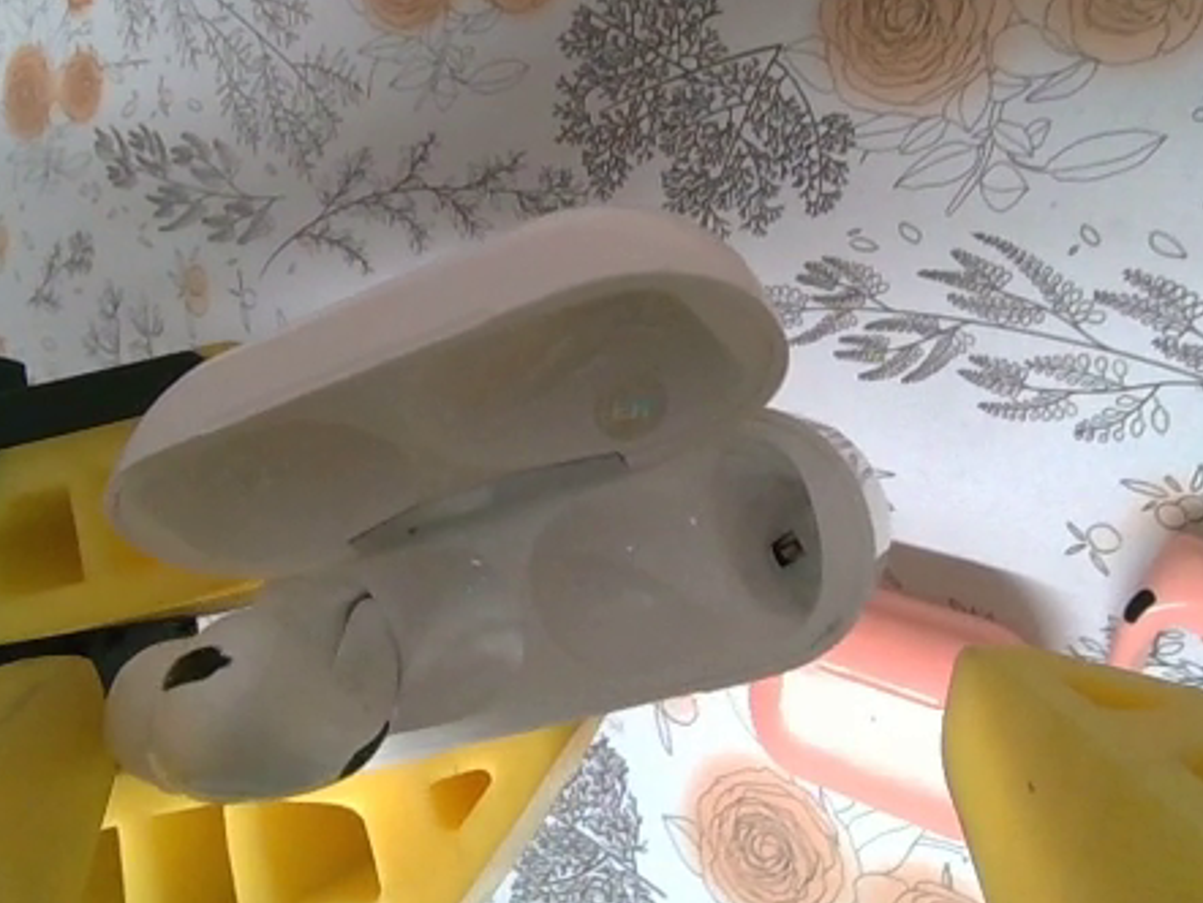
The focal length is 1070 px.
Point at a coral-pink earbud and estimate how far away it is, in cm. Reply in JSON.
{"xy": [1193, 597], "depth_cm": 18.6}
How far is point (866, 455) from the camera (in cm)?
23.4
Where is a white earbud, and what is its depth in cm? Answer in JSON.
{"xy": [249, 700], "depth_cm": 8.5}
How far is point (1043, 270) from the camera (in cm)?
21.1
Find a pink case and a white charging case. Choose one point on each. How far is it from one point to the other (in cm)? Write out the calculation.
Pink case: at (875, 689), depth ≈ 21.7 cm
White charging case: at (534, 433), depth ≈ 8.5 cm
Difference in the image plane ≈ 10.1 cm
Depth difference = 21.7 - 8.5 = 13.2 cm
Total distance = √(difference in the image plane² + depth difference²) = √(10.1² + 13.2²) = 16.6 cm
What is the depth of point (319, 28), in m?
0.335
